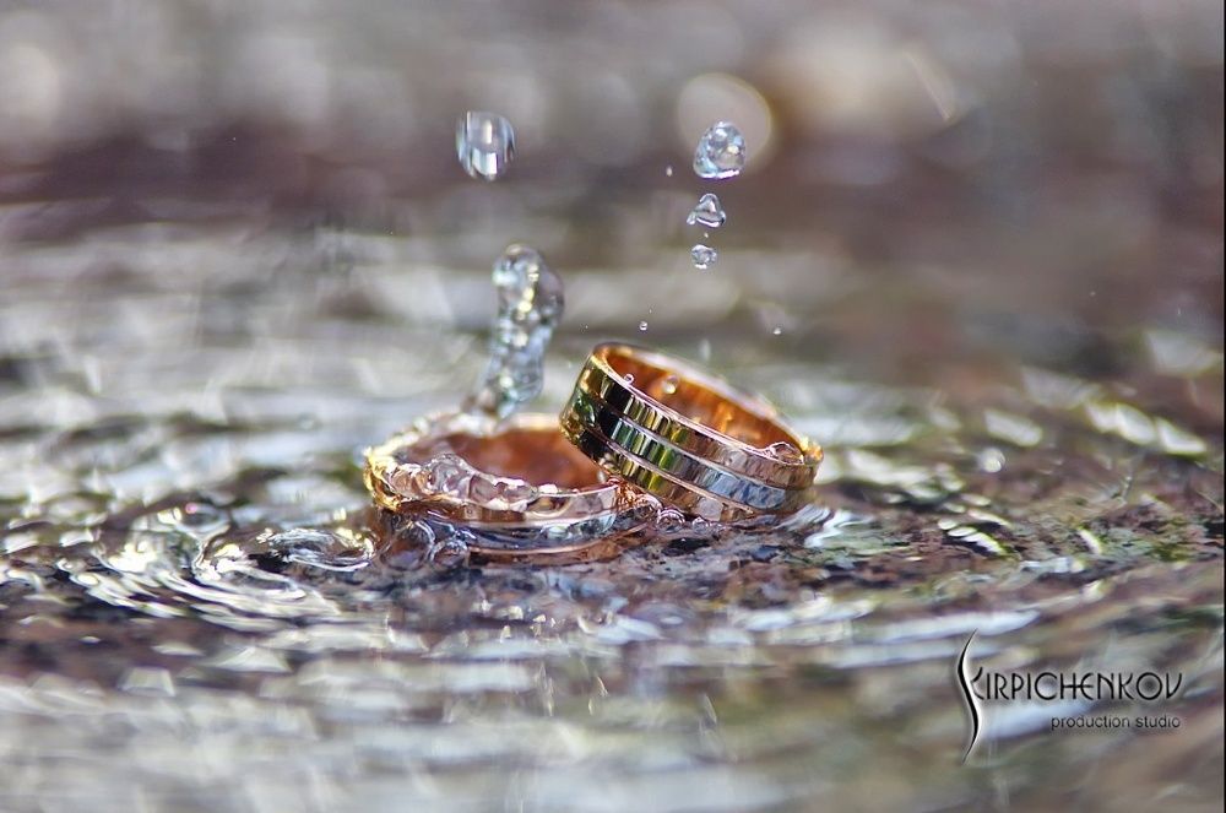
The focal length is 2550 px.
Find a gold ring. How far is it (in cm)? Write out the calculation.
Location: (504, 487)
Opposite edges: (367, 453), (646, 519)
Size in the image = sqrt((646 - 367)^2 + (519 - 453)^2) = 287 px
Physical size: about 2.2 cm
Distance = focal length * physical size / size in the image = 2550 * 2.2 / 287 = 19.5 cm
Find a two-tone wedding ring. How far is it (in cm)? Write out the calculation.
Location: (687, 437)
Opposite edges: (576, 388), (809, 488)
Size in the image = sqrt((809 - 576)^2 + (488 - 388)^2) = 254 px
Physical size: about 2.0 cm
Distance = focal length * physical size / size in the image = 2550 * 2.0 / 254 = 20.1 cm
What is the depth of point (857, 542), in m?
0.194
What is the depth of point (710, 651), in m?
0.174
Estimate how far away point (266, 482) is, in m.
0.208
